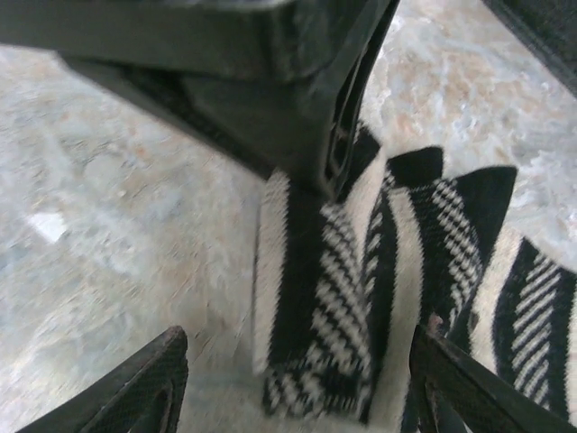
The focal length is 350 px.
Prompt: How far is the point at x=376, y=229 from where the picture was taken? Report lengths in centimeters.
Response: Somewhere near 12.5 cm.

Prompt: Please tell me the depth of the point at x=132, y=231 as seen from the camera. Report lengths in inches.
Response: 4.6 in, roughly.

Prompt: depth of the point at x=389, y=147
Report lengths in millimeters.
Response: About 159 mm from the camera.

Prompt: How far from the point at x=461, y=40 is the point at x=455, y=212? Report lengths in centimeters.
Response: They're about 12.6 cm apart.

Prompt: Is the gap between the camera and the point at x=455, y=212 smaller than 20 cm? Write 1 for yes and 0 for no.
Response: 1

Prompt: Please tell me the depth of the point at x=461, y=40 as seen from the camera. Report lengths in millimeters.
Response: The camera is 201 mm from the point at x=461, y=40.

